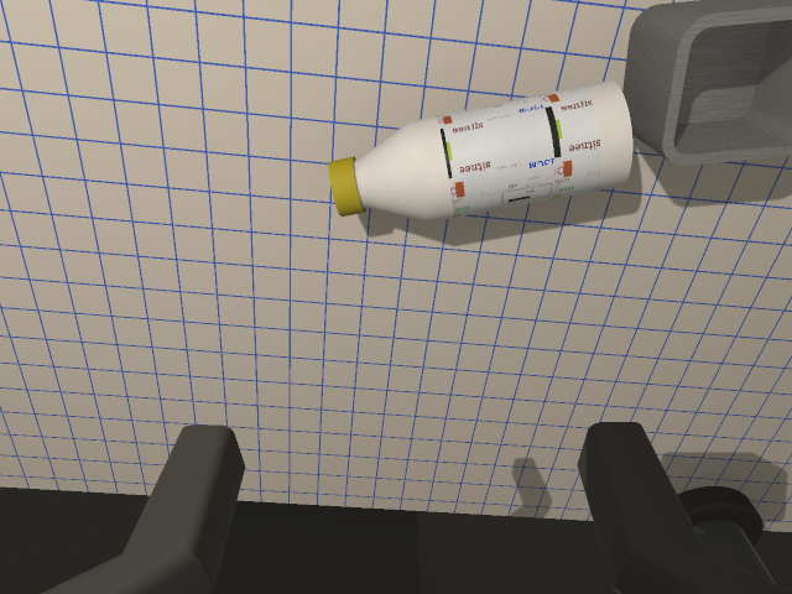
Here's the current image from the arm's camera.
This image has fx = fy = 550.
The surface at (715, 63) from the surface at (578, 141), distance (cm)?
10
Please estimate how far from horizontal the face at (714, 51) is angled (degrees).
0
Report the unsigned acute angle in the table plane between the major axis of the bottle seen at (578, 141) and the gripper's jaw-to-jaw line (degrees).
10
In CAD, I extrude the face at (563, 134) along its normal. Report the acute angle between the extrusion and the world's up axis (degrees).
29
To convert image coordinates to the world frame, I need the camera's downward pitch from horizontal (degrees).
59
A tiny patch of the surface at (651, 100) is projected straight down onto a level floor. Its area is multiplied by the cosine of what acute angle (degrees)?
90
